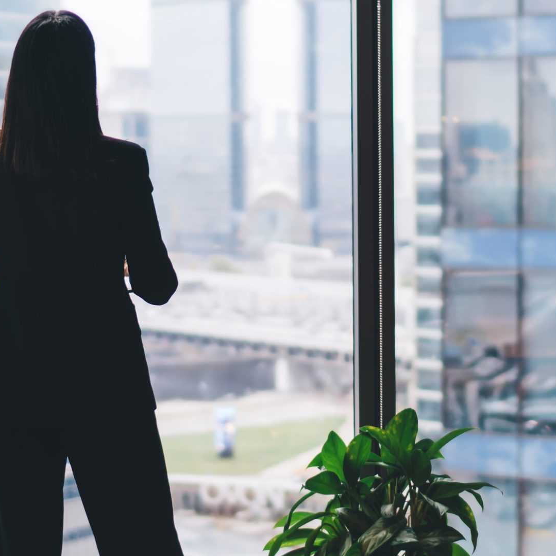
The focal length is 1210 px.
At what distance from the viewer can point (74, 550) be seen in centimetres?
305

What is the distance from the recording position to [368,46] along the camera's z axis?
10.2 feet

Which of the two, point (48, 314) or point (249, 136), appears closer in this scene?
point (48, 314)

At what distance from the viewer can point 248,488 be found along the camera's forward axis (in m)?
3.14

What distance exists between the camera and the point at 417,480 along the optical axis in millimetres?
2817

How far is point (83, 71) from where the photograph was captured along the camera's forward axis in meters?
2.44

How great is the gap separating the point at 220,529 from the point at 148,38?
50.3 inches

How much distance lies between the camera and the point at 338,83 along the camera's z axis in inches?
123

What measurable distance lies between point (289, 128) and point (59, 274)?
90 centimetres

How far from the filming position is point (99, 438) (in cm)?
252

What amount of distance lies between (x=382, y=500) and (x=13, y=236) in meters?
1.05

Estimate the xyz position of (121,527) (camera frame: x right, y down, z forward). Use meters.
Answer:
(-0.33, 0.53, 2.55)

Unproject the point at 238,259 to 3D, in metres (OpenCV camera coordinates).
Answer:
(-0.10, -0.05, 3.13)

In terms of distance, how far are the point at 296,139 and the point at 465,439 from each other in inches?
36.6

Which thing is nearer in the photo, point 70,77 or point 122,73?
point 70,77

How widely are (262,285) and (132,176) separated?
28.8 inches

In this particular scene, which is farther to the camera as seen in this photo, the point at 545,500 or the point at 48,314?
the point at 545,500

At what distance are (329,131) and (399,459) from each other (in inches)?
34.4

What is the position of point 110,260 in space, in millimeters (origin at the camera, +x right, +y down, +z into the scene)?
(-349, -35, 2497)

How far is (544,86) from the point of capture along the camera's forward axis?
320 cm

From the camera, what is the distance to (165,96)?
10.1ft
